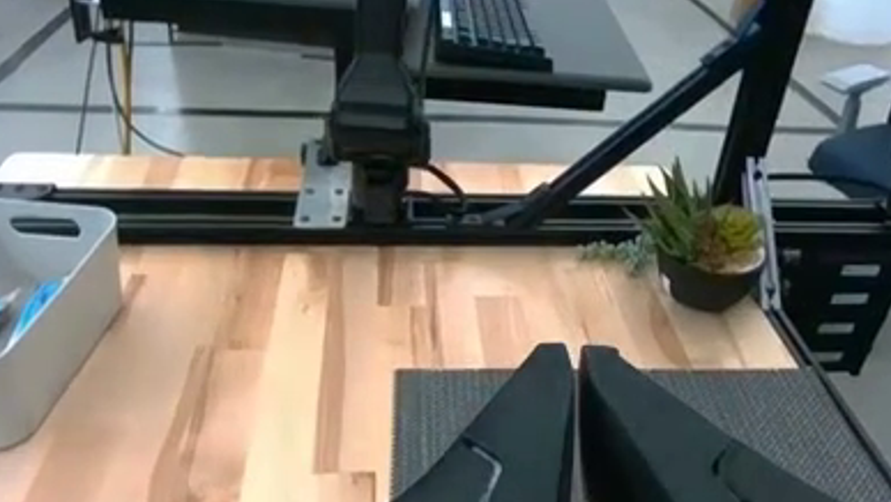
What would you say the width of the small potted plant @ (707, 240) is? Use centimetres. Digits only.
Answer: 11.6
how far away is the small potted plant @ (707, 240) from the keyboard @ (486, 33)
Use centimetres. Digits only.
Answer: 52.1
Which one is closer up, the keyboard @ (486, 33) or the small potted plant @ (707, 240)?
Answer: small potted plant
